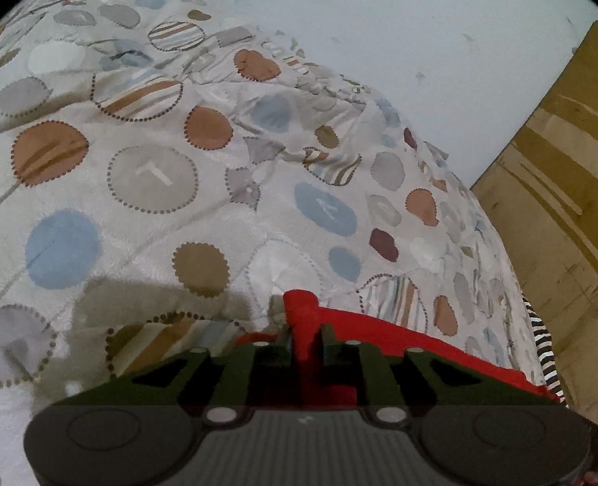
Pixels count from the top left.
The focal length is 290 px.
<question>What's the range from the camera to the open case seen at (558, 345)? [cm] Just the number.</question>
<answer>No open case visible</answer>
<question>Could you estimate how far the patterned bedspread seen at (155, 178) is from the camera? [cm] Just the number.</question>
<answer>18.7</answer>
